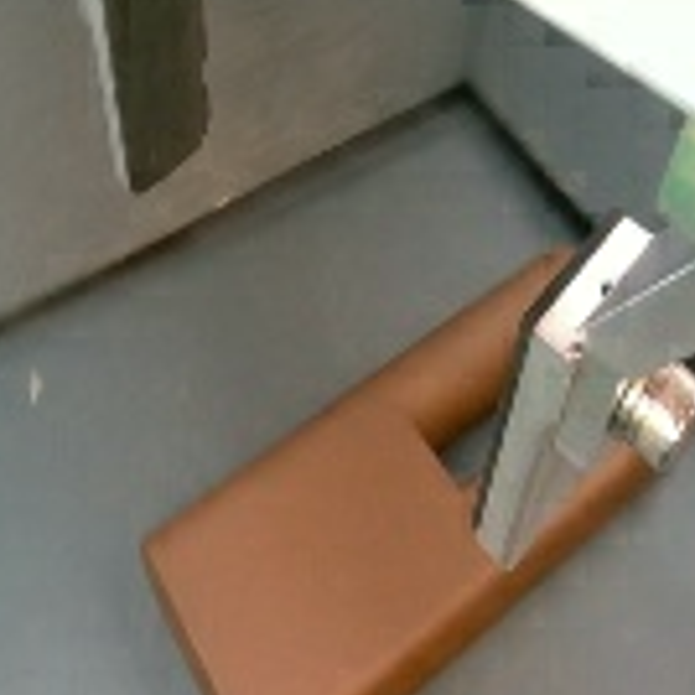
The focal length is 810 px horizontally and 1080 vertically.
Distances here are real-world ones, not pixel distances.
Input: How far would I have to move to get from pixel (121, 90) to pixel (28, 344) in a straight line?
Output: About 13.1 cm.
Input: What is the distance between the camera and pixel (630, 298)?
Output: About 10.2 cm.
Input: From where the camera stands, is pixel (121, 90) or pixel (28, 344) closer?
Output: Pixel (121, 90).
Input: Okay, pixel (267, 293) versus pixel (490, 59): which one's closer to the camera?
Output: Pixel (267, 293).
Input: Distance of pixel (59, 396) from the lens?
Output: About 25.0 cm.
